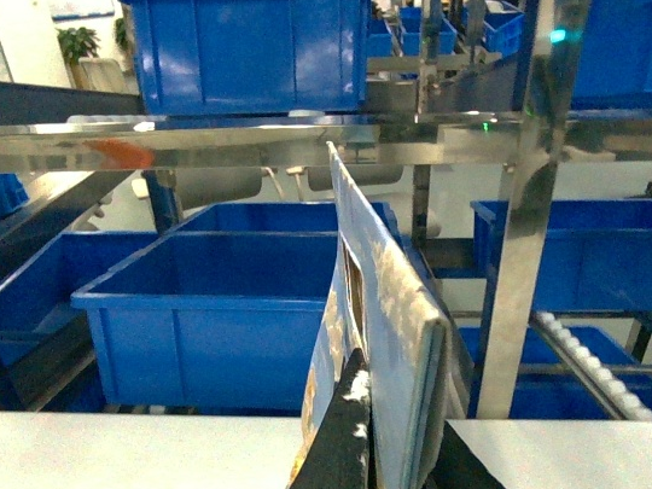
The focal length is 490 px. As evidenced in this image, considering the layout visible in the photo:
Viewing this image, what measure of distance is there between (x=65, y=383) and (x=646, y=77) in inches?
34.14

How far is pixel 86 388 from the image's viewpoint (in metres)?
0.83

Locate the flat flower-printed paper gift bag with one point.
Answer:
(380, 320)

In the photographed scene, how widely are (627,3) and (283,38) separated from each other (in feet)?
1.34

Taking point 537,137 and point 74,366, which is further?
point 74,366

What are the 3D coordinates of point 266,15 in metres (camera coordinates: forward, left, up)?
(0.666, 0.081, 0.311)

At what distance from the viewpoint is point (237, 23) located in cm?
67.3

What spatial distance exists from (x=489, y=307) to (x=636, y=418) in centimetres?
30.7

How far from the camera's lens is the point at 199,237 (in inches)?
37.29

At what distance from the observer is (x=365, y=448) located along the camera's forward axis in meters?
0.07

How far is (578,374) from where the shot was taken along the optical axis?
773mm

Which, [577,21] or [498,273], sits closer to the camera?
[577,21]

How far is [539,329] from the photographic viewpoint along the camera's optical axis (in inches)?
37.79

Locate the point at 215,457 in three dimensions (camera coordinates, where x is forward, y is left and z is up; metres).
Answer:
(0.533, 0.123, -0.237)

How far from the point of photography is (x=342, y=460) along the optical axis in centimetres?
6.7

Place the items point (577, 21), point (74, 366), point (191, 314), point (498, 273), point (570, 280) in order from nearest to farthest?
point (577, 21), point (498, 273), point (191, 314), point (74, 366), point (570, 280)

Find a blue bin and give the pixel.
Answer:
(211, 307)

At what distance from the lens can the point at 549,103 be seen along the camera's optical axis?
0.40m

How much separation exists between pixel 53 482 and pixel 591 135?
63.0 centimetres
